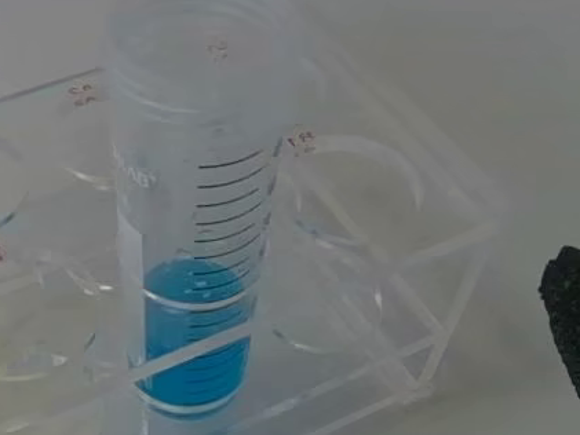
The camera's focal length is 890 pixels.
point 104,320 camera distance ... 0.248 m
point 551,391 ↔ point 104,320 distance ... 0.125 m
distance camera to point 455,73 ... 0.345 m
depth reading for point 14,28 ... 0.332 m
